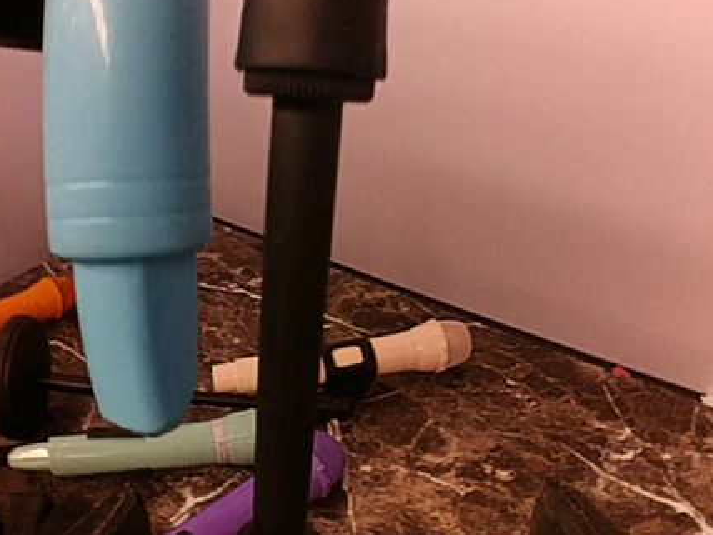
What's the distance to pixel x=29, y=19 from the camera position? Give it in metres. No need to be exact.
Approx. 0.14 m
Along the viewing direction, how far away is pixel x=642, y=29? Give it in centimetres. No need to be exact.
Approx. 40 cm
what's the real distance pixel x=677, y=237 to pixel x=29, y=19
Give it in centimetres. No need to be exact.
Approx. 51 cm
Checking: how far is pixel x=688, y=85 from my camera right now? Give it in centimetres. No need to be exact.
Approx. 40 cm
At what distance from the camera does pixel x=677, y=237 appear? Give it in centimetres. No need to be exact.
Approx. 46 cm
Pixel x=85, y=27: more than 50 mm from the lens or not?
Yes
